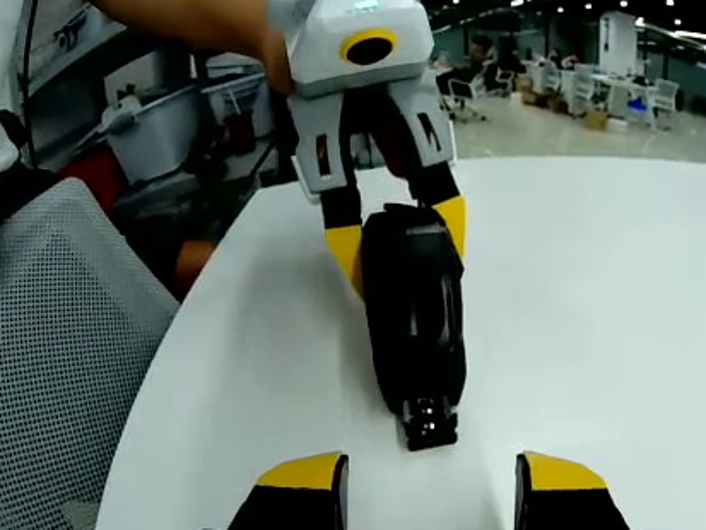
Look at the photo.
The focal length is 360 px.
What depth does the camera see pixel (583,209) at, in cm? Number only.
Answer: 32.2
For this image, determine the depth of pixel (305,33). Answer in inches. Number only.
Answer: 5.7
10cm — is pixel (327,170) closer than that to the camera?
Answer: No.
